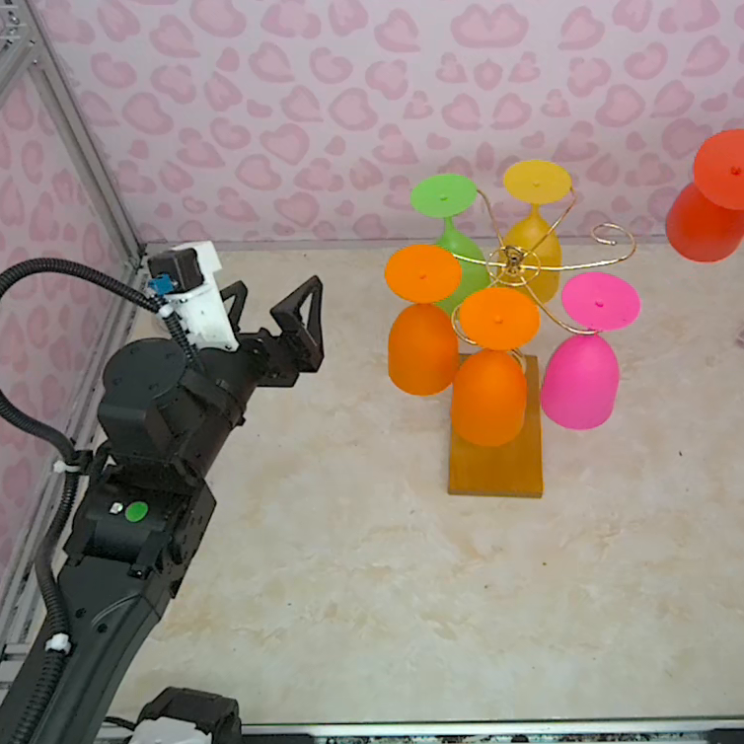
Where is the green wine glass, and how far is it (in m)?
(448, 196), 0.823 m
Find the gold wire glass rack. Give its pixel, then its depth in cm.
(474, 471), 94.7 cm
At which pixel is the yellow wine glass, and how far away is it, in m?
(529, 250), 0.787 m
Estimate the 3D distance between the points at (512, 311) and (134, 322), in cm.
70.9
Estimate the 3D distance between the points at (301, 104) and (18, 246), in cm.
42.2
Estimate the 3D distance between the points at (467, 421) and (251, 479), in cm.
32.9
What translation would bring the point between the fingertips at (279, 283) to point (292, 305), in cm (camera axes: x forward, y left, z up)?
-8.2, -2.9, -2.1
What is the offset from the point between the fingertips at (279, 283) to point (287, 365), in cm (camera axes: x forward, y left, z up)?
-6.4, -2.1, -7.3
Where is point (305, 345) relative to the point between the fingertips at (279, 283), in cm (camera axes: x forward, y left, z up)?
-7.5, -3.9, -5.5
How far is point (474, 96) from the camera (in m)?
1.061
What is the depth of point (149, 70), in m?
1.015
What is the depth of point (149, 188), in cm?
117.7
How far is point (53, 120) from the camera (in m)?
1.038
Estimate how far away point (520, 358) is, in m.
0.882
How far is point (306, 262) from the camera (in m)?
1.215
